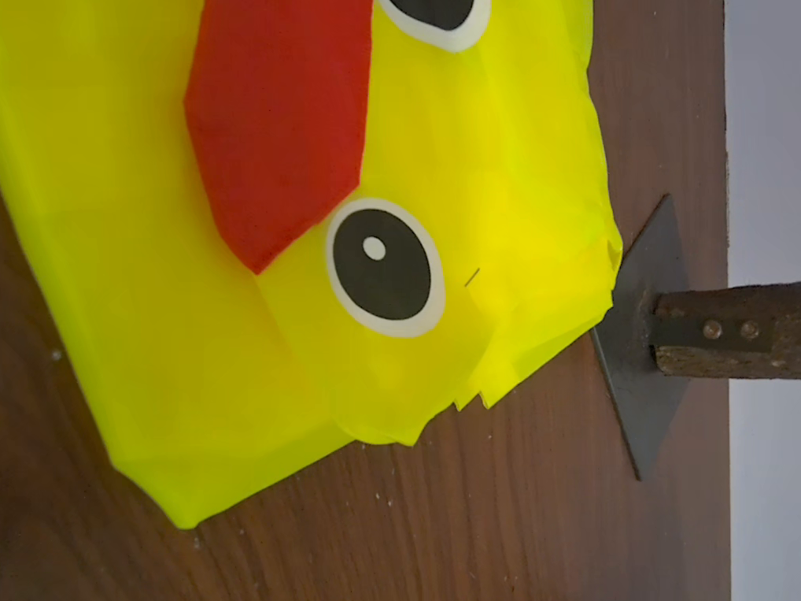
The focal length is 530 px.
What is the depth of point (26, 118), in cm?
12.3
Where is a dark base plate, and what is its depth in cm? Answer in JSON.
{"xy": [647, 394], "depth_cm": 38.6}
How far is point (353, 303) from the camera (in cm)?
18.2
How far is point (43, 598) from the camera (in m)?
0.136
